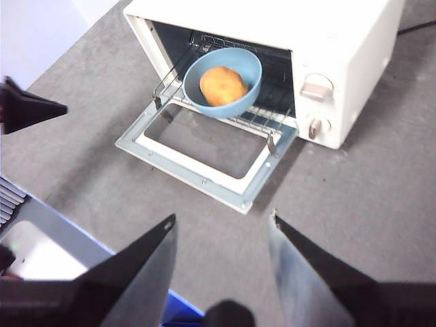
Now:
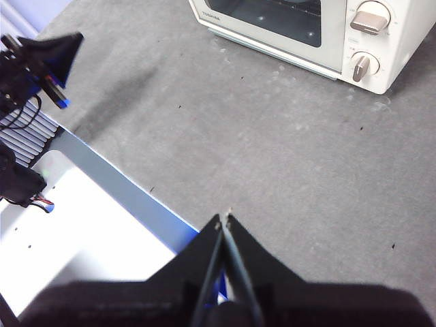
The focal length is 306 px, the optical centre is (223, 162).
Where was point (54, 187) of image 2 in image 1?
[23, 261]
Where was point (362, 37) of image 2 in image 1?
[311, 103]
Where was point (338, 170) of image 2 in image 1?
[307, 221]
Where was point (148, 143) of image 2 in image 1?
[121, 207]
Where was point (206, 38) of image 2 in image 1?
[175, 103]
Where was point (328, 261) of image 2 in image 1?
hidden
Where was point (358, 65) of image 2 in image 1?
[311, 126]
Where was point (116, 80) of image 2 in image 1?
[88, 147]
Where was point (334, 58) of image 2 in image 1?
[291, 120]
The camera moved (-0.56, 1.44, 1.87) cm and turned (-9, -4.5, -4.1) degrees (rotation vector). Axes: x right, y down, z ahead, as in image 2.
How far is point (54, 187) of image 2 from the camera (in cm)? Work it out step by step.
In image 1: (23, 261)
Lens distortion: small
With the camera's turn undone = (23, 261) rotated by (9, 4.5, 4.1) degrees = (57, 194)
Parallax in y = 194 - 187 = 7 px, too small to triangulate
Depth by eye: about 53.6 cm
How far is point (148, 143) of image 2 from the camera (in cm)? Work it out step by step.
In image 1: (121, 207)
Lens distortion: small
With the camera's turn undone = (121, 207) rotated by (9, 4.5, 4.1) degrees = (147, 152)
Parallax in y = 152 - 143 = 9 px, too small to triangulate
Depth by eye: about 53.2 cm
